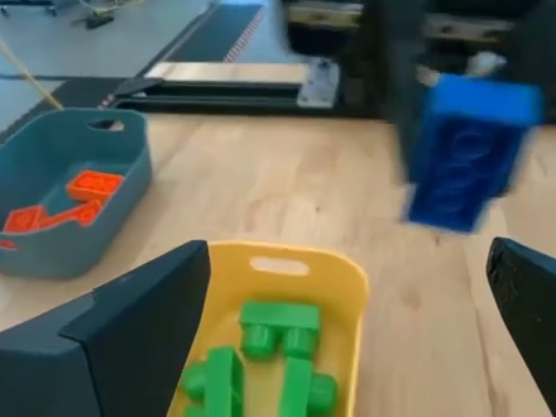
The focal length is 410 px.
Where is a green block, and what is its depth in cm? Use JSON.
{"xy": [310, 389], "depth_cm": 28.0}
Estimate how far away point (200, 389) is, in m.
0.29
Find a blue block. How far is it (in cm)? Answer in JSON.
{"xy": [483, 113], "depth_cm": 12.6}
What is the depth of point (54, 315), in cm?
6.8
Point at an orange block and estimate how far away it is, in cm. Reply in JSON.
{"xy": [94, 185], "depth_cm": 47.1}
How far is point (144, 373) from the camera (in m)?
0.08
